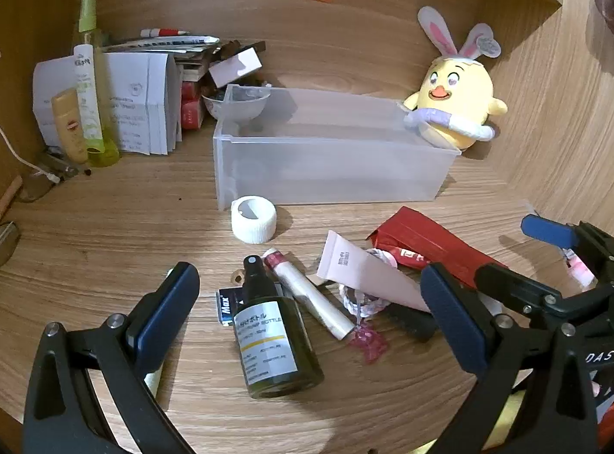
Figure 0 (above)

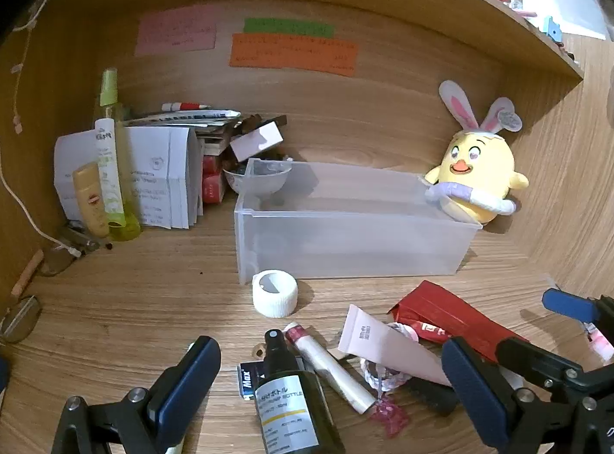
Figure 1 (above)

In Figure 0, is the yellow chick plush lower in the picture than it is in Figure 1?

No.

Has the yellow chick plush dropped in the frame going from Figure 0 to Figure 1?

Yes.

